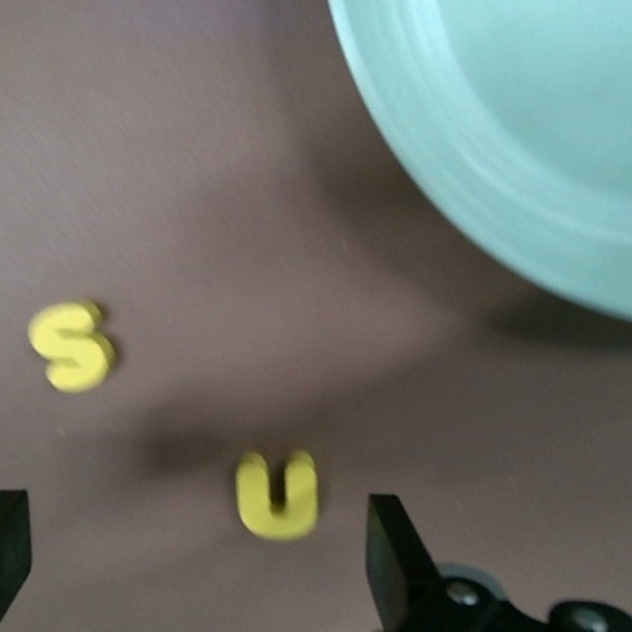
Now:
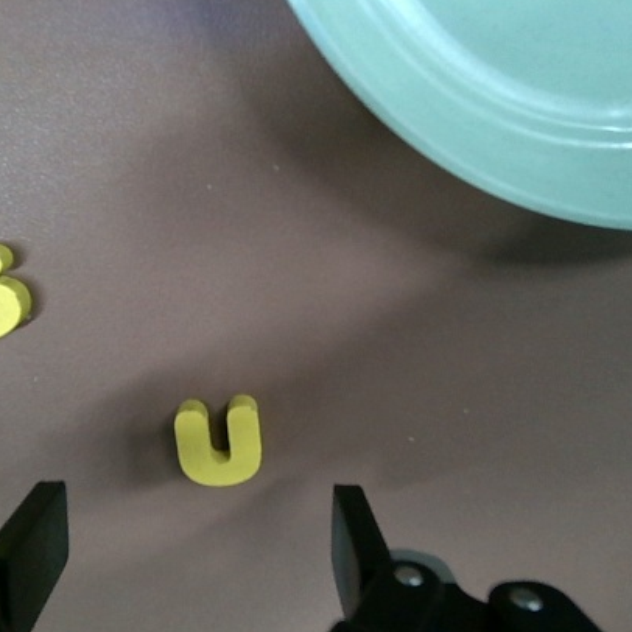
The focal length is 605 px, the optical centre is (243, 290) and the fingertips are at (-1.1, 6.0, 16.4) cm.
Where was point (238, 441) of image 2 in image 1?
[294, 494]
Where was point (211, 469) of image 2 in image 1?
[270, 523]
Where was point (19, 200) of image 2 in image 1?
[107, 259]
